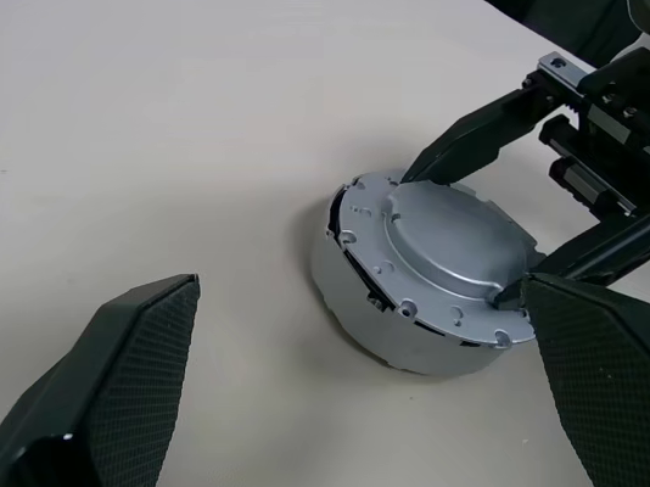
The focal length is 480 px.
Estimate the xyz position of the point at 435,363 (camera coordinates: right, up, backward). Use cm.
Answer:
(3.9, -4.3, -17.0)

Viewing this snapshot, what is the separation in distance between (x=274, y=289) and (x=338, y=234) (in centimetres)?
3.5

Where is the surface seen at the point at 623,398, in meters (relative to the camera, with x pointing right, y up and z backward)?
(0.042, -0.022, -0.067)

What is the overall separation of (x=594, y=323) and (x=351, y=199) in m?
0.12

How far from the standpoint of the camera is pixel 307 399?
0.16 meters

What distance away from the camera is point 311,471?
14.1 cm

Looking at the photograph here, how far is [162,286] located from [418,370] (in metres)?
0.11

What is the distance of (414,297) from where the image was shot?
16.1 centimetres

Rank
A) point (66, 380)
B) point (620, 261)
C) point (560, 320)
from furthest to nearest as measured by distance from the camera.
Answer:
point (620, 261) → point (560, 320) → point (66, 380)

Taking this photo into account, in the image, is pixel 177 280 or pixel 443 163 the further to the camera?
pixel 443 163

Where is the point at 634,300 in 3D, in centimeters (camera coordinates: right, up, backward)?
(4.8, -0.9, -7.4)

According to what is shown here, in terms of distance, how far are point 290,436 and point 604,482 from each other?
0.309 feet

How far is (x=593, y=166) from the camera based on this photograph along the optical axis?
175mm

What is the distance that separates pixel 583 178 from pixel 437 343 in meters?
0.08

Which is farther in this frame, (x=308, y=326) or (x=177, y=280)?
(x=308, y=326)

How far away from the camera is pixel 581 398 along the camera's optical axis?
7.9cm

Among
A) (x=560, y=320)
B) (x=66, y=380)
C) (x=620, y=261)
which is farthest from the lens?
(x=620, y=261)

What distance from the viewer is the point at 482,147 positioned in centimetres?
20.1

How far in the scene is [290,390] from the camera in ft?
0.52

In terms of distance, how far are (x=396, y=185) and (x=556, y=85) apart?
0.07 metres

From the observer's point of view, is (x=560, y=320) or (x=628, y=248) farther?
(x=628, y=248)

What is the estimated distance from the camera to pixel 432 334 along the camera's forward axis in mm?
156

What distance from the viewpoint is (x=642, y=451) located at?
0.209ft
